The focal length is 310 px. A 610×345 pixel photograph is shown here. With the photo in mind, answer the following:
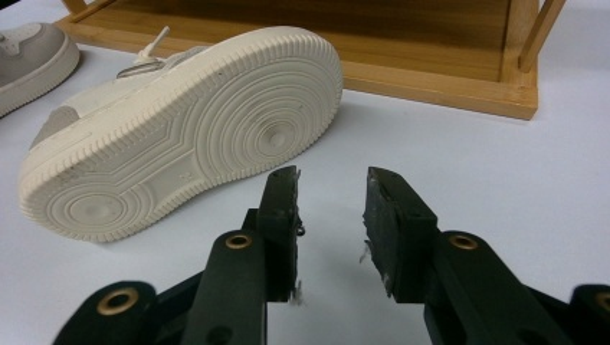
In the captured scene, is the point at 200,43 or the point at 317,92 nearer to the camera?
the point at 317,92

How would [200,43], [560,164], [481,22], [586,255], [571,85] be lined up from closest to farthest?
1. [586,255]
2. [560,164]
3. [571,85]
4. [481,22]
5. [200,43]

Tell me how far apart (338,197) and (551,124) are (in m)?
0.133

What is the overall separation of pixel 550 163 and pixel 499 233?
0.056m

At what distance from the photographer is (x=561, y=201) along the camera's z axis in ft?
0.490

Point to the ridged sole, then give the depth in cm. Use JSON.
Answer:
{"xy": [187, 130], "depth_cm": 13.9}

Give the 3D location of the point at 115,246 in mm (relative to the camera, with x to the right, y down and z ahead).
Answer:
(-100, 39, 164)

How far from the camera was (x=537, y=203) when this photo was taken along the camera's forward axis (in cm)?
15.1

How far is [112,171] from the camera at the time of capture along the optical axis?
13.4 cm

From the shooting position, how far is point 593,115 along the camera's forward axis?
0.181 metres

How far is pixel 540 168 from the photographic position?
16.2 cm

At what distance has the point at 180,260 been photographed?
154mm

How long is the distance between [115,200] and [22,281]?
0.070 metres

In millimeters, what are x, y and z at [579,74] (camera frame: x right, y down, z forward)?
(181, -65, 205)

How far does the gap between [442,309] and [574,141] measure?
16.5cm

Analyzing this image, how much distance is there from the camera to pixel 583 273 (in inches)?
5.05

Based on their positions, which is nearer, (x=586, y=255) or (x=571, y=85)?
(x=586, y=255)

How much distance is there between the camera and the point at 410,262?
73mm
